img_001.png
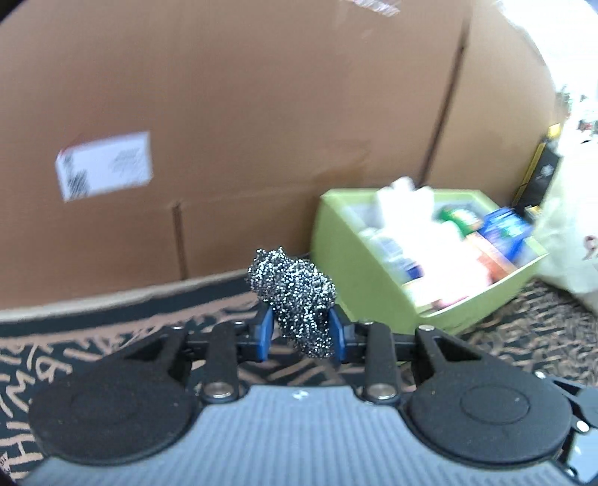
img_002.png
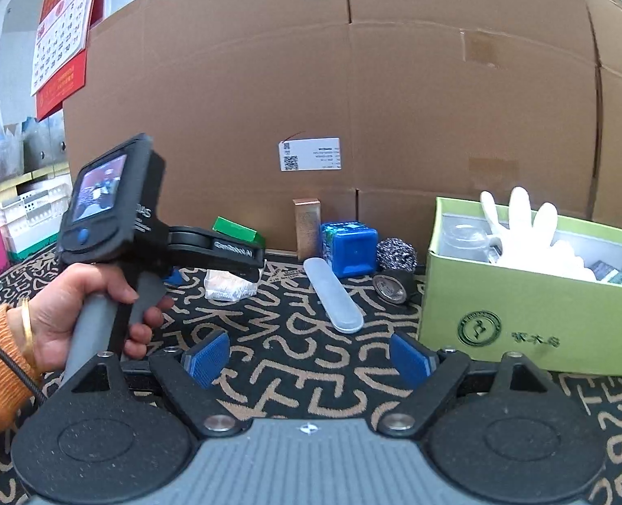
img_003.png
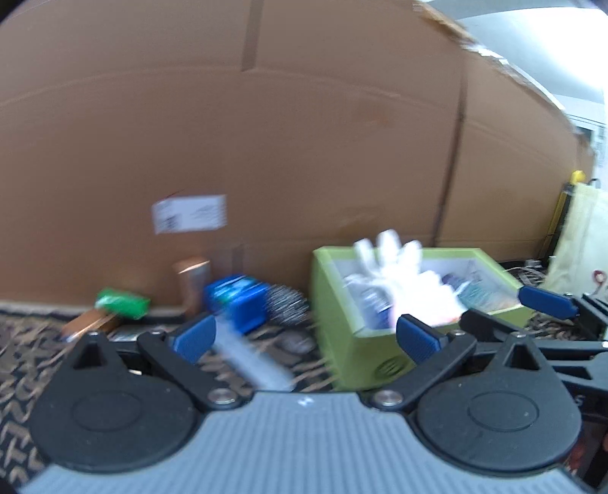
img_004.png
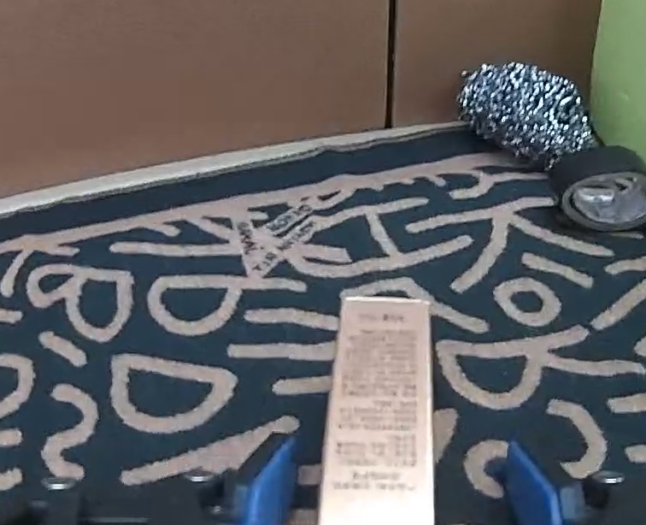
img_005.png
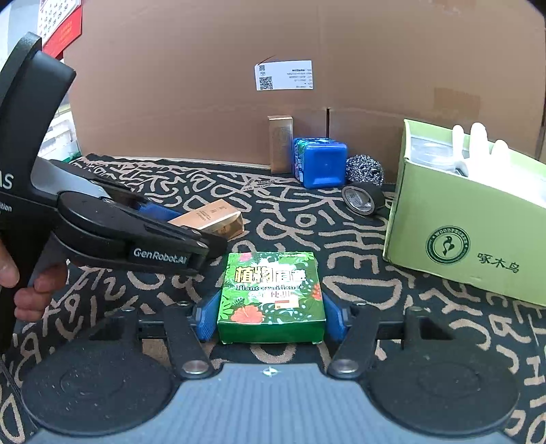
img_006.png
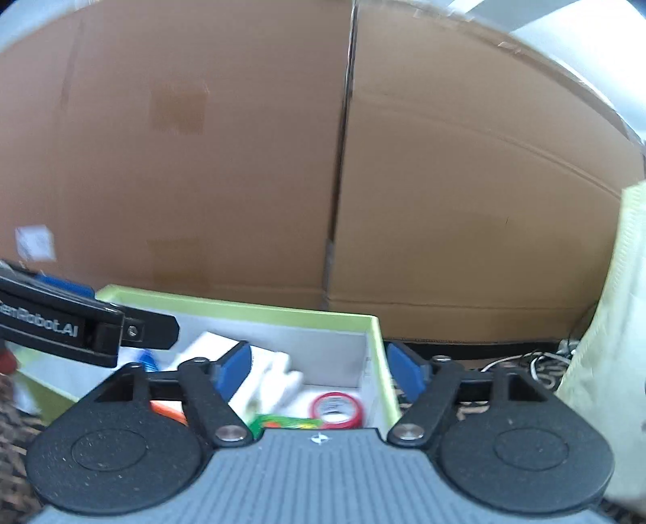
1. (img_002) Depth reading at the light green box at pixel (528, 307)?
6.8 inches.
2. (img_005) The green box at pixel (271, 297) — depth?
5.0 inches.
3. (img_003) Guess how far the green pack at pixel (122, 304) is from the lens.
11.0 inches.
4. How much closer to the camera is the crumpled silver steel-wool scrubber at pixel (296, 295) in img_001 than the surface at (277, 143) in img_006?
5.2 inches.
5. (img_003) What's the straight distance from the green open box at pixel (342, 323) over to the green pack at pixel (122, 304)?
9.9 inches.
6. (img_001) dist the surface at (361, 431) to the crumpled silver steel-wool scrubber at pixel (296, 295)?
3.9 inches.
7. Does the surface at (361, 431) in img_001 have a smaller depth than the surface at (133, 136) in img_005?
Yes.
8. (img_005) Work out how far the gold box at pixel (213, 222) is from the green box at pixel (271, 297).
3.9 inches.
